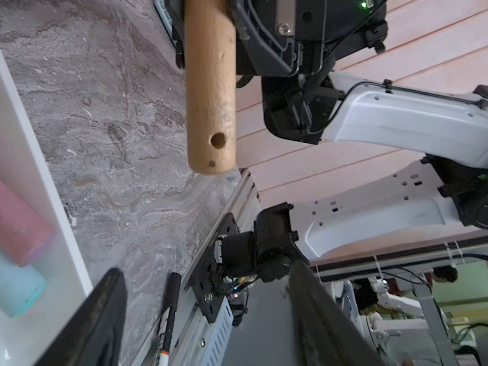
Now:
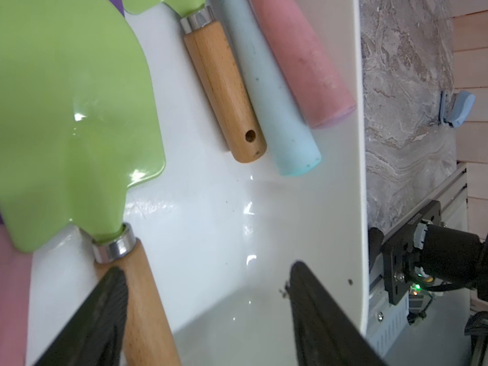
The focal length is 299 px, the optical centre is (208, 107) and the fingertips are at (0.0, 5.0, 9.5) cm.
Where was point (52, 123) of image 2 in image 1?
out of view
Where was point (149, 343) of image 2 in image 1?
out of view
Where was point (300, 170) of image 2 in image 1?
[21, 308]
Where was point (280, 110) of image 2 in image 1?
out of view
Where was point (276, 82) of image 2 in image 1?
out of view
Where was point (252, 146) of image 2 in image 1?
out of view
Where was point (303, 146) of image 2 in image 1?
[18, 285]
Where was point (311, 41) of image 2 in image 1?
out of view
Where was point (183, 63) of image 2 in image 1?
out of view
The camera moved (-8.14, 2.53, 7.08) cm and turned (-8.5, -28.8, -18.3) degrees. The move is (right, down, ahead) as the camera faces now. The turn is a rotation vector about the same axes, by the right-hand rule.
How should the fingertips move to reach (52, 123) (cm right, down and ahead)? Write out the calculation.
Same point in image 1: out of view, so can't triangulate
Depth by eye ≈ 11.1 cm
Right of the camera = (x - centre x) · depth / focal length = (52 - 208) · 11.1 / 299 = -5.8 cm
Down from the camera = (y - centre y) · depth / focal length = (123 - 107) · 11.1 / 299 = 0.6 cm
From the fingertips = (right, down, depth) - fingertips = (-5.8, 0.6, 11.1) - (0.0, 5.0, 9.5) = (-5.8, -4.4, 1.6) cm
Is that point where the fingertips would close? no
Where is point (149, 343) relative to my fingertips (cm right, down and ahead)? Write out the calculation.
Same point in image 1: out of view, so can't triangulate
Depth by eye ≈ 12.8 cm
Right of the camera ≈ -2.5 cm
Down from the camera ≈ 9.4 cm
From the fingertips = (right, down, depth) - fingertips = (-2.5, 9.4, 12.8) - (0.0, 5.0, 9.5) = (-2.5, 4.4, 3.3) cm
Is that point where the fingertips would close? no
